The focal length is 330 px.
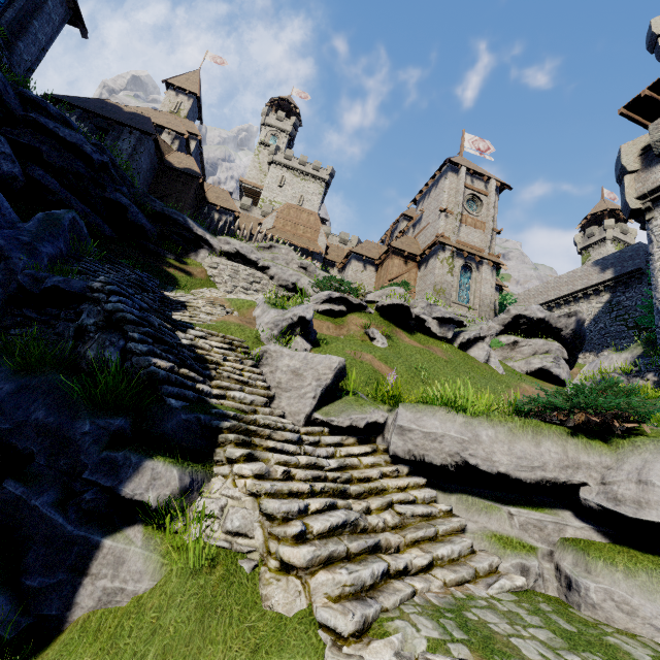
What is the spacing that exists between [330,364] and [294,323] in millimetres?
3598

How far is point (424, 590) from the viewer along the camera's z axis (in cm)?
409

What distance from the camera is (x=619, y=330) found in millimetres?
28531

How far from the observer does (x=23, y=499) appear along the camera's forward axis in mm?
4453

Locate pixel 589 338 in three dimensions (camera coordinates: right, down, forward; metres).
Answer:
(24.28, 0.82, 30.89)

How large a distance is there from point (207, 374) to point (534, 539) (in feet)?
22.2

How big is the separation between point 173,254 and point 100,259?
8590 millimetres

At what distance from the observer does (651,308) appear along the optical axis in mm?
21078

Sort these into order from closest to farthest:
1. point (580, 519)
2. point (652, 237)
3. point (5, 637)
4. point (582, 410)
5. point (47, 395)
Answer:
point (5, 637) < point (47, 395) < point (580, 519) < point (582, 410) < point (652, 237)

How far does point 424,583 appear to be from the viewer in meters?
4.16

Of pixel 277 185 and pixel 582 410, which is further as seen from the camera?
pixel 277 185

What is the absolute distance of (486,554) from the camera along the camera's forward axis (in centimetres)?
529

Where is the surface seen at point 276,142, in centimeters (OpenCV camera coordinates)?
(-979, -3449, 6081)

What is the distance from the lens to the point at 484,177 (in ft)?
105

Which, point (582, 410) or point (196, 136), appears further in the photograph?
point (196, 136)

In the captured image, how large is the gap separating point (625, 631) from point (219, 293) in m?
17.9

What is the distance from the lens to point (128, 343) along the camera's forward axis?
19.1ft

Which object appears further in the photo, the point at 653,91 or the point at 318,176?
the point at 318,176

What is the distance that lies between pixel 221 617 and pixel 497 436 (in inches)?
199

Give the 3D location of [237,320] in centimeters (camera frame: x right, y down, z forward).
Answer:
(-308, -33, 1100)

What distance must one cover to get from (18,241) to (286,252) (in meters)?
15.3

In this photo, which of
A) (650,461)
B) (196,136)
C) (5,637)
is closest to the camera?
(5,637)

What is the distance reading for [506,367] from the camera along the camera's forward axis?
797 inches
